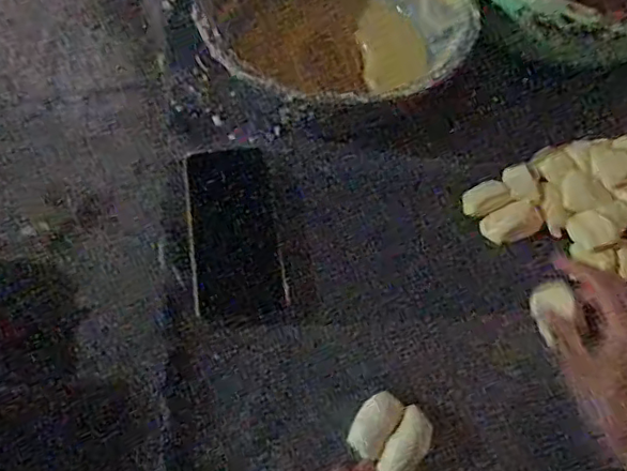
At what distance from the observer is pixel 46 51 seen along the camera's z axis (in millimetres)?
1868

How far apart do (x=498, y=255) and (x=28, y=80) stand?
163.7cm

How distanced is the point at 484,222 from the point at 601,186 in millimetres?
120

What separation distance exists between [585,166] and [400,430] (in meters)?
0.322

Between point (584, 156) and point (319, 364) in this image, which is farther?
point (584, 156)

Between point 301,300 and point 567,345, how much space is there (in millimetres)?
227

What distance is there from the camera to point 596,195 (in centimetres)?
57.8

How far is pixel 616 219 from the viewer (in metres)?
0.566

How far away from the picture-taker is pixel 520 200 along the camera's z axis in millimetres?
578

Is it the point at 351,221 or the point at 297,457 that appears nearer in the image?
the point at 297,457

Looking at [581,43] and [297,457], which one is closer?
[297,457]

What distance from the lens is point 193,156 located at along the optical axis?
590 millimetres

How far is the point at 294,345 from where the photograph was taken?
1.769 ft

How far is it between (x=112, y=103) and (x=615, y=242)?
1.493 metres

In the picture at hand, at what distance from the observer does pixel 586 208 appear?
56.8cm

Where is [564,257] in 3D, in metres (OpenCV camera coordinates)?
(0.231, 0.020, 0.560)

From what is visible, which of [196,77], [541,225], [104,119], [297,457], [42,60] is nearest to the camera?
[297,457]

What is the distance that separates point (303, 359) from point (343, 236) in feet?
0.411

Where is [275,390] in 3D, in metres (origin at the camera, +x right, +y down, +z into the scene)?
(-0.032, 0.131, 0.517)

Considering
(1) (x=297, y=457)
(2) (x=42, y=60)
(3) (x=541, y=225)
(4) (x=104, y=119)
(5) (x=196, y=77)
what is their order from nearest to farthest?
1. (1) (x=297, y=457)
2. (3) (x=541, y=225)
3. (5) (x=196, y=77)
4. (4) (x=104, y=119)
5. (2) (x=42, y=60)

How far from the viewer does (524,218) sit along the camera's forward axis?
0.578 m

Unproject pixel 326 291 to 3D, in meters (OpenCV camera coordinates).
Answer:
(0.012, 0.052, 0.566)

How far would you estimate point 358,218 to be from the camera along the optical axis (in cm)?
59.2
